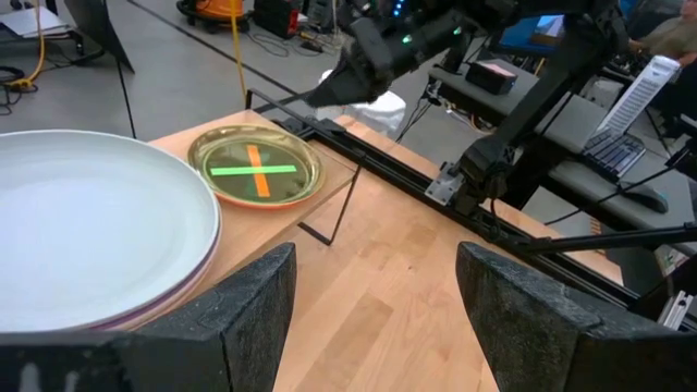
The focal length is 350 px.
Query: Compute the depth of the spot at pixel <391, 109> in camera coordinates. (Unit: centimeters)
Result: 165.2 centimeters
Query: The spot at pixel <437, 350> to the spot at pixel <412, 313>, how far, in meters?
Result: 0.060 meters
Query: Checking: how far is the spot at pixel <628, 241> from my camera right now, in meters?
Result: 0.583 meters
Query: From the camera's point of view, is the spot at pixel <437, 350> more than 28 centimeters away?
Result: Yes
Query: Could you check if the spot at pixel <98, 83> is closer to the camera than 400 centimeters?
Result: Yes
